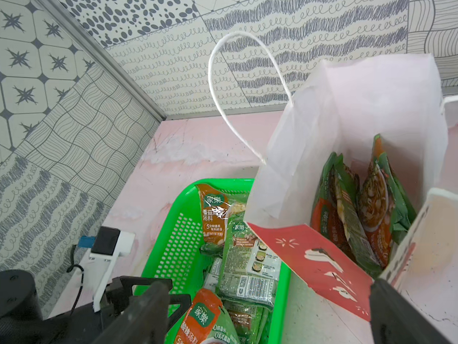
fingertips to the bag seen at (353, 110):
0.284 m
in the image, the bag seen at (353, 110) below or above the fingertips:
above
